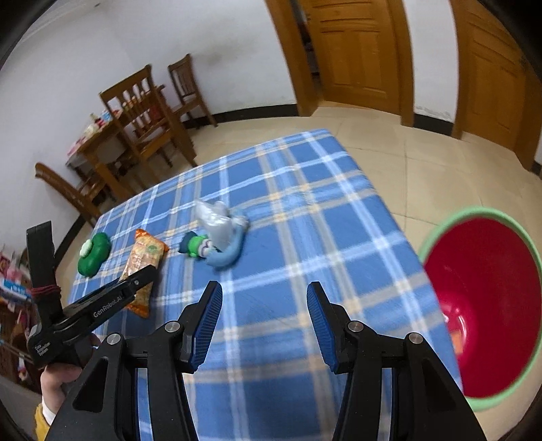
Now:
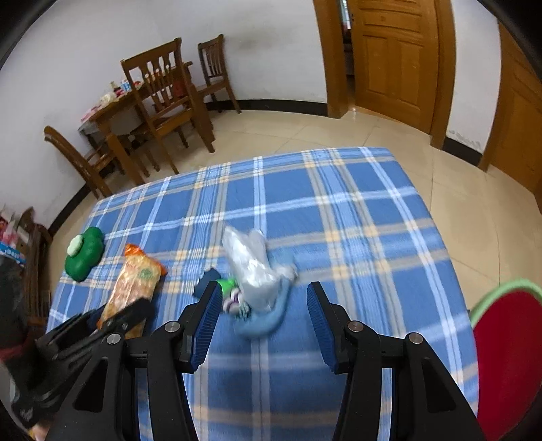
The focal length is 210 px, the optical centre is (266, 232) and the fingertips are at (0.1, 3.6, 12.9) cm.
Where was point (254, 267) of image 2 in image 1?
[214, 216]
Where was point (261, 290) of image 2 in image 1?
[218, 228]
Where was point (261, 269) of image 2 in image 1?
[218, 217]
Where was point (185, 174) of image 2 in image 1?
[169, 180]
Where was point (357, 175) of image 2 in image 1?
[297, 153]
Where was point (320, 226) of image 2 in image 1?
[266, 191]
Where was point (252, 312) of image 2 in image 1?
[219, 252]
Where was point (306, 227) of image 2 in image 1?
[256, 194]
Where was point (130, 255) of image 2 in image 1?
[139, 237]
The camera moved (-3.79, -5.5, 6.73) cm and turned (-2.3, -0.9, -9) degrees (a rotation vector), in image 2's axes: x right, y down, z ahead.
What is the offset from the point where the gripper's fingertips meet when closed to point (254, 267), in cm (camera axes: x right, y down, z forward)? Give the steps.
Same point in image 1: (214, 216)
Lens distortion: small
Corrected for the turn = (214, 216) rotated by (2.3, 0.9, 9) degrees = (221, 200)
Disparity in y = 200 - 267 = -67 px
Pixels from centre = 200 - 232 = -32 px
Depth = (focal length · move down - pixels from centre · move ahead) / disparity = (210 · (-5.5) - (-32) · 6.73) / (-67) = (-1155 - (-215.36)) / (-67) = -939.64 / (-67) = 14.0 cm
Right of the camera = (x - centre x) · depth / focal length = (254 - 266) · 14.0 / 210 = -0.8 cm
Down from the camera = (y - centre y) · depth / focal length = (267 - 232) · 14.0 / 210 = 2.3 cm
Offset = (right, down, depth) - fingertips = (-0.8, 2.3, 14.0) - (0.1, 3.6, 12.9) = (-0.9, -1.3, 1.1) cm
If I closed now, would that point be between the fingertips? maybe
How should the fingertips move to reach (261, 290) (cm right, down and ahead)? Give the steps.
Same point in image 1: (218, 228)
Lens distortion: small
Corrected for the turn = (218, 228) rotated by (2.3, 0.9, 9) degrees = (223, 212)
Disparity in y = 212 - 290 = -78 px
Pixels from centre = 212 - 232 = -20 px
Depth = (focal length · move down - pixels from centre · move ahead) / disparity = (210 · (-5.5) - (-20) · 6.73) / (-78) = (-1155 - (-134.6)) / (-78) = -1020.4 / (-78) = 13.1 cm
Right of the camera = (x - centre x) · depth / focal length = (261 - 266) · 13.1 / 210 = -0.3 cm
Down from the camera = (y - centre y) · depth / focal length = (290 - 232) · 13.1 / 210 = 3.6 cm
Offset = (right, down, depth) - fingertips = (-0.3, 3.6, 13.1) - (0.1, 3.6, 12.9) = (-0.4, 0.0, 0.2) cm
If I closed now, would that point be between the fingertips? yes
